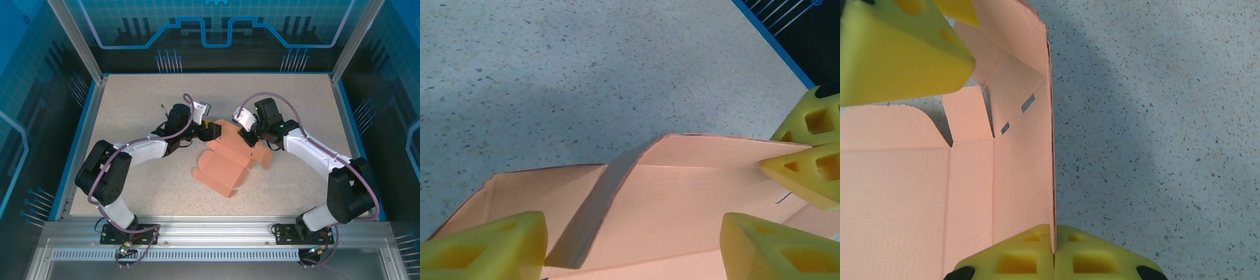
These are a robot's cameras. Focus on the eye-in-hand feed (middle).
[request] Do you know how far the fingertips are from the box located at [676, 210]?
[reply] 0.079 metres.
